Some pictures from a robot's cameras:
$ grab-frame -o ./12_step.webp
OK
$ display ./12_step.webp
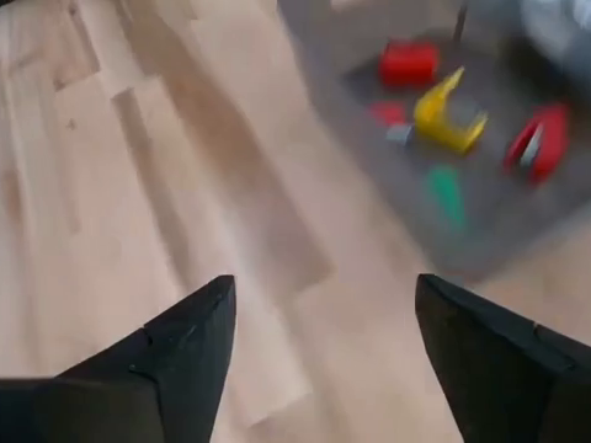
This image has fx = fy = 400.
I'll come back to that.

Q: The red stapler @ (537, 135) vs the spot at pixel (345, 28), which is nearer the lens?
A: The red stapler @ (537, 135).
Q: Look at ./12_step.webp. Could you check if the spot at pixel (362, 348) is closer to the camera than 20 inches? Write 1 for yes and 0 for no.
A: 1
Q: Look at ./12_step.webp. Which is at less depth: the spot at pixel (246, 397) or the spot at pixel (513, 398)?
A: That would be the spot at pixel (513, 398).
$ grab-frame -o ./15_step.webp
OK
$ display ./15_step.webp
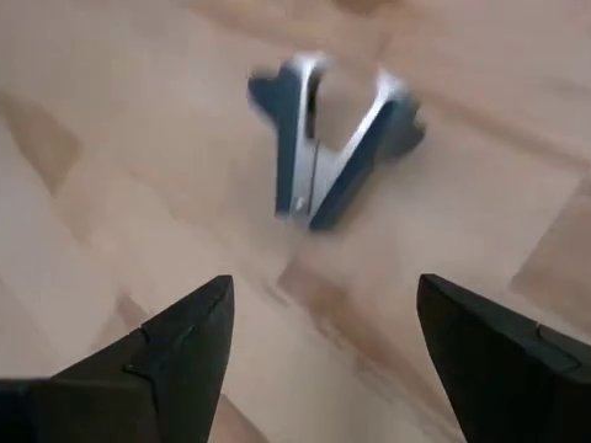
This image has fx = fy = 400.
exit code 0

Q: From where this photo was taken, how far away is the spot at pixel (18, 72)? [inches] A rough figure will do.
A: About 10 inches from the camera.
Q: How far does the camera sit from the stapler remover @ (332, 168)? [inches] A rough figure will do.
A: Depth: 5 inches.
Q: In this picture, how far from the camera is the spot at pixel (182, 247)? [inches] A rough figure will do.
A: Roughly 7 inches.
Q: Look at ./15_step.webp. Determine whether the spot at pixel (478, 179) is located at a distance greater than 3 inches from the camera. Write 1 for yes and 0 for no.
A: 1
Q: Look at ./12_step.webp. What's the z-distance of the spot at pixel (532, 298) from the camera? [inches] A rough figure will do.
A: It's 8 inches away.
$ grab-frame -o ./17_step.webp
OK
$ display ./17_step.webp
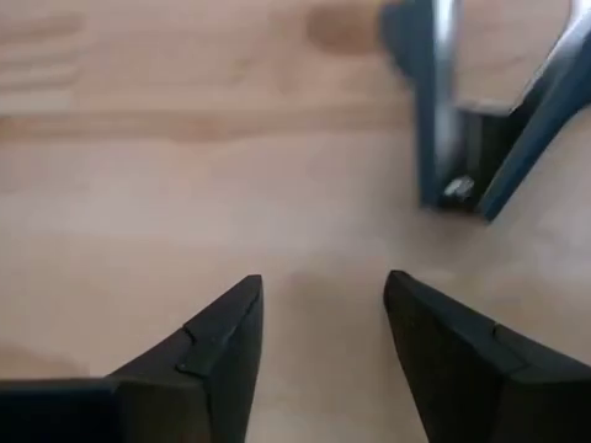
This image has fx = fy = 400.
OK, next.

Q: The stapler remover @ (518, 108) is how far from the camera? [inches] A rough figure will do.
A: I'd say 3 inches.
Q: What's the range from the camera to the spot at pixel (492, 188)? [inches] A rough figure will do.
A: About 3 inches.
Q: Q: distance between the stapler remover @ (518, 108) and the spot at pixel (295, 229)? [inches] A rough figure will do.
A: 2 inches
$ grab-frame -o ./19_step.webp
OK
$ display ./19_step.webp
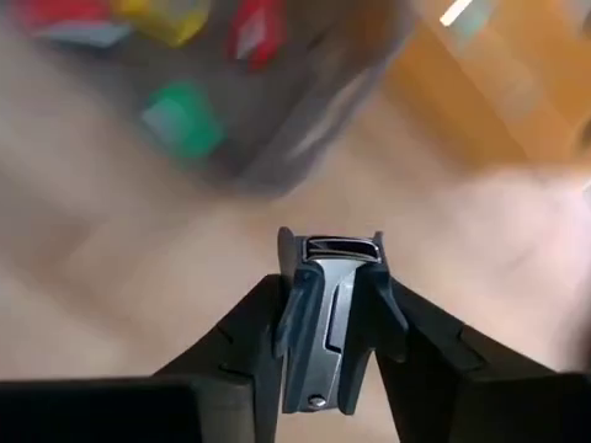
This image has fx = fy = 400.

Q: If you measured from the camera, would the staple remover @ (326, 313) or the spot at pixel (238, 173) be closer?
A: That would be the staple remover @ (326, 313).
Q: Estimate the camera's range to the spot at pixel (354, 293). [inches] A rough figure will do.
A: The depth is 4 inches.
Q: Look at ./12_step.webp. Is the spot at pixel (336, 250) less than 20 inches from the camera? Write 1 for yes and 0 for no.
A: 1
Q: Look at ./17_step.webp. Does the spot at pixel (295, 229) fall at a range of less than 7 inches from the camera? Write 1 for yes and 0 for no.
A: 1
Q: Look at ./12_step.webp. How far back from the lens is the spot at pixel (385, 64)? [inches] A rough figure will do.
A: Approximately 11 inches.
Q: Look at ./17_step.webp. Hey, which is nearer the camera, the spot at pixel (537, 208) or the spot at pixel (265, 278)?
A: It looks like the spot at pixel (537, 208) is nearer.
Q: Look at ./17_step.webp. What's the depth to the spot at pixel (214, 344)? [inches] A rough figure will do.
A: Depth: 3 inches.
